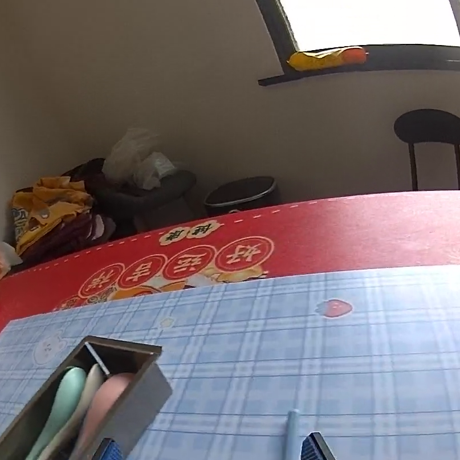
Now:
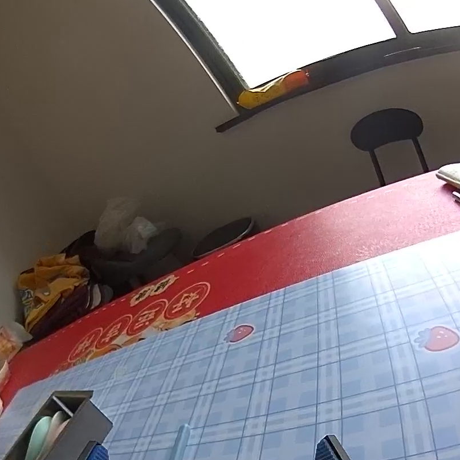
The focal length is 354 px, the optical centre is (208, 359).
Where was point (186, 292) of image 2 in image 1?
[240, 243]
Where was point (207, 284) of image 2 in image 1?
[267, 240]
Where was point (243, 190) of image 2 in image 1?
[270, 148]
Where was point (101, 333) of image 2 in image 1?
[123, 270]
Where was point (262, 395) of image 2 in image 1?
[386, 390]
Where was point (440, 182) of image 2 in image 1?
out of view
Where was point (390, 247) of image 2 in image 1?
out of view
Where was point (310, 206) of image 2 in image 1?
[336, 180]
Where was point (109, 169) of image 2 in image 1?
[132, 98]
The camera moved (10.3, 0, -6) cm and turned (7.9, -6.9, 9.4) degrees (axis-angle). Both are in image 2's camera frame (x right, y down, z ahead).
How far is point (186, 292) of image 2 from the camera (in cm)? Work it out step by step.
Match in image 1: (240, 243)
Lens distortion: too large to triangulate
Estimated depth ≈ 49.1 cm
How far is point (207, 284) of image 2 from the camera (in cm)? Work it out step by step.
Match in image 1: (267, 240)
Lens distortion: too large to triangulate
Estimated depth ≈ 47.6 cm
